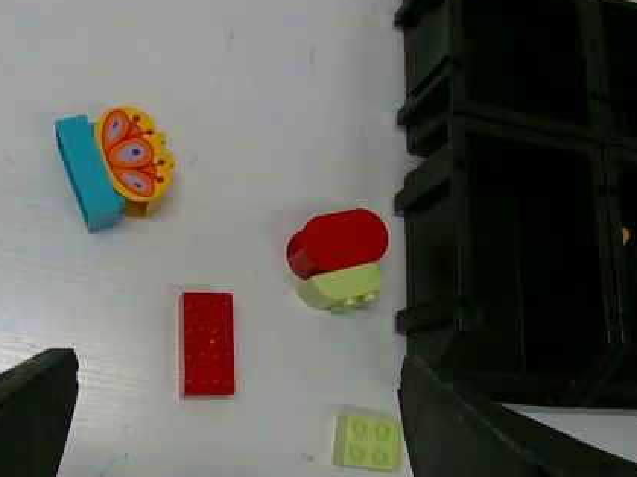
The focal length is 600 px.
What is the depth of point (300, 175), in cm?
42.8
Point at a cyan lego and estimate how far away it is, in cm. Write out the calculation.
Position in the image: (101, 204)
Endpoints: (71, 119), (108, 225)
Size in pixels = sqrt((108 - 71)^2 + (225 - 119)^2) = 112 px
Actual size: about 6.7 cm
Depth = focal length * actual size / size in pixels = 600 * 6.7 / 112 = 35.9 cm
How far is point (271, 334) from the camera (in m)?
0.398
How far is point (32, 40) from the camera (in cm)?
39.4
